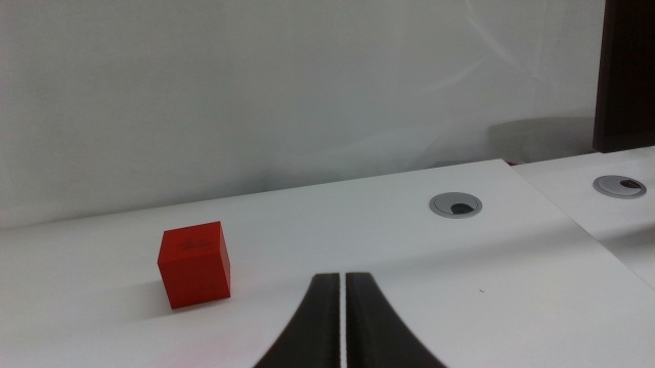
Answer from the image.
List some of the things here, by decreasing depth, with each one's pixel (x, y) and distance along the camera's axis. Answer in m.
gray cable grommet: [611, 185], 0.554 m
gray cable grommet: [448, 204], 0.520 m
red cube: [193, 264], 0.380 m
black monitor: [625, 98], 0.368 m

